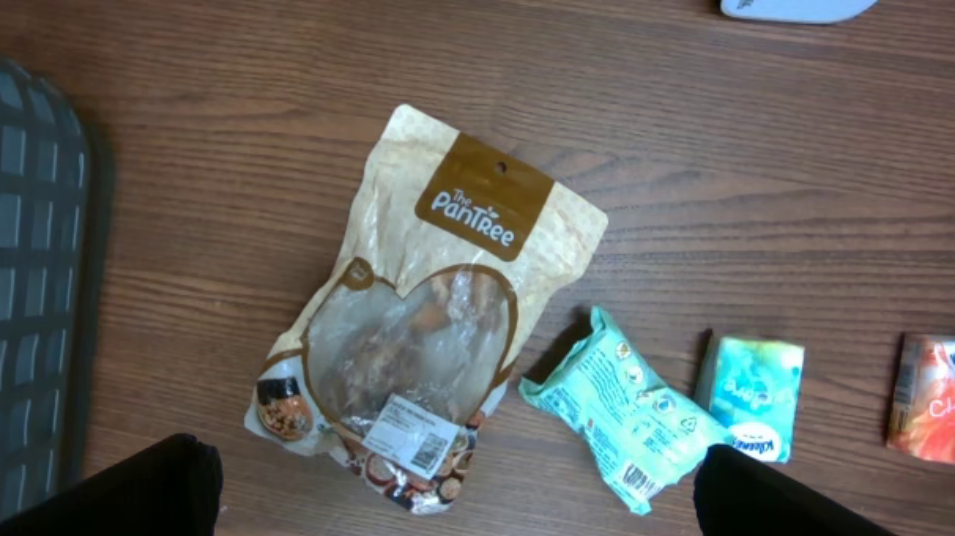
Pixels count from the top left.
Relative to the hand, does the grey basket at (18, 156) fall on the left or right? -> Left
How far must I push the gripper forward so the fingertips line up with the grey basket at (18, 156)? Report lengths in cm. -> 18.0 centimetres
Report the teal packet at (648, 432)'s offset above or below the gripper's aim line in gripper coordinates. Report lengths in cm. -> Down 14.5 centimetres
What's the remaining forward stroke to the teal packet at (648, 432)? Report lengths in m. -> 0.169 metres
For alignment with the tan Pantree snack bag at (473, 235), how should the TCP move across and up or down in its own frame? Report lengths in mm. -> Right 13 millimetres; down 36 millimetres
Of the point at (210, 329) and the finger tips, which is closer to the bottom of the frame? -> The finger tips
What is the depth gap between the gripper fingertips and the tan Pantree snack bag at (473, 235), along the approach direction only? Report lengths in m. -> 0.217 metres
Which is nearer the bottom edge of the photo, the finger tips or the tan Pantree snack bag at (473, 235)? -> The finger tips
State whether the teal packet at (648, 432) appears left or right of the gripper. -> Right
